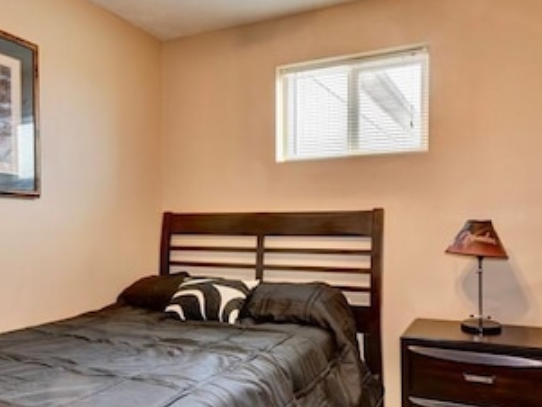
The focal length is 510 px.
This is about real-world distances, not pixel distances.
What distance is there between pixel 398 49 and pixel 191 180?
163cm

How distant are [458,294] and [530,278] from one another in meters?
0.37

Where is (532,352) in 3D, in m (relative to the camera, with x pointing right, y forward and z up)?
(1.12, 2.22, -0.65)

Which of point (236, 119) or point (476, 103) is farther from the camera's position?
point (236, 119)

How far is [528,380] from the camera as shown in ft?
7.27

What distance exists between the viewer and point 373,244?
9.88ft

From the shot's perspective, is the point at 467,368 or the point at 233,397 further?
the point at 467,368

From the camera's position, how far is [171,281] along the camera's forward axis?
10.3 feet

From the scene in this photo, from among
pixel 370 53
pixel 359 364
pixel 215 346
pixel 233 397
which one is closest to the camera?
pixel 233 397

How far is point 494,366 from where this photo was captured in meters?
2.28

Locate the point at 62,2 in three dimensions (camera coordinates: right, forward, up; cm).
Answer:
(-121, 300, 115)

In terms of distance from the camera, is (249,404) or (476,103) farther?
(476,103)

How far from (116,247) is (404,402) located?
2024 millimetres

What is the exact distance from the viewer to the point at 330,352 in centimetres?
256

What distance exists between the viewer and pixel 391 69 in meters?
3.17

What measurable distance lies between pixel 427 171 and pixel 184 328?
162 cm

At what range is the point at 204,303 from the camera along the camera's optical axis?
2826 mm

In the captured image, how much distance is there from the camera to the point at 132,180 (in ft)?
11.6

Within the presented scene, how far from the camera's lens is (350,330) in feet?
9.10

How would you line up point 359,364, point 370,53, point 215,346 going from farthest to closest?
point 370,53
point 359,364
point 215,346

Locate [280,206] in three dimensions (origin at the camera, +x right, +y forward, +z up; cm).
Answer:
(5, 337, -3)

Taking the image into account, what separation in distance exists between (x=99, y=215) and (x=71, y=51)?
1.00 m

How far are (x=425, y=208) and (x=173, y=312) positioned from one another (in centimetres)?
156
